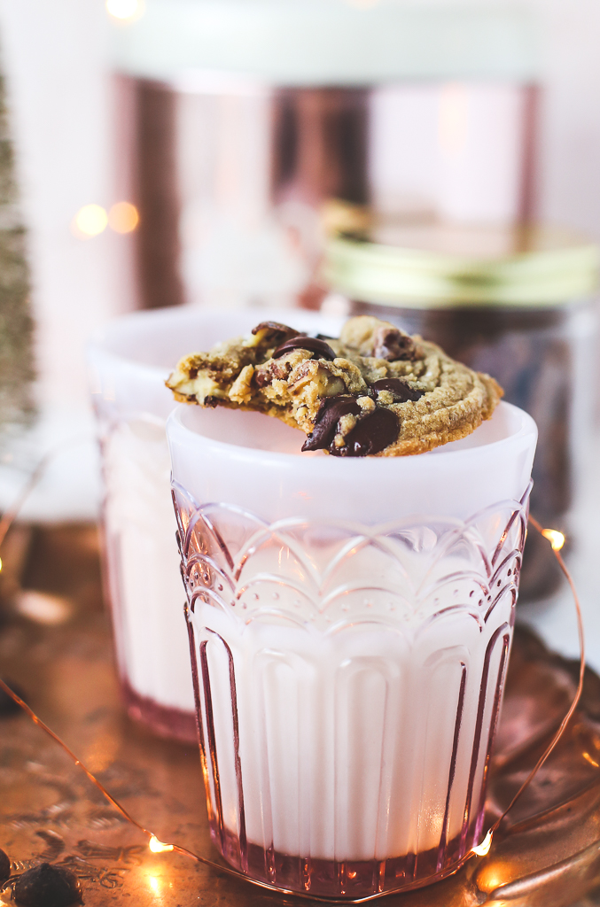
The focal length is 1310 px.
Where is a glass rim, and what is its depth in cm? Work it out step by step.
Pixel: (351, 462)
Edge pixels: (169, 441), (536, 436)
Span in pixels = sqrt((536 - 169)^2 + (441 - 436)^2) = 367 px
True span ≈ 8.2 cm
Depth = focal length * true span / span in pixels = 1310 * 8.2 / 367 = 29.3 cm
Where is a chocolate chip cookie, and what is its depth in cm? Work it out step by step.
Pixel: (344, 386)
Edge pixels: (178, 368), (496, 403)
Span in pixels = sqrt((496 - 178)^2 + (403 - 368)^2) = 320 px
True span ≈ 7.5 cm
Depth = focal length * true span / span in pixels = 1310 * 7.5 / 320 = 30.7 cm
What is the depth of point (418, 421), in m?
0.30
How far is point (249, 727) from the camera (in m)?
0.32
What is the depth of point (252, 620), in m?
0.31
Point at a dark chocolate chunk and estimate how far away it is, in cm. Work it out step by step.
Pixel: (370, 435)
Edge pixels: (334, 455), (398, 417)
Span in pixels = sqrt((398 - 334)^2 + (455 - 417)^2) = 74 px
True span ≈ 1.7 cm
Depth = focal length * true span / span in pixels = 1310 * 1.7 / 74 = 30.1 cm
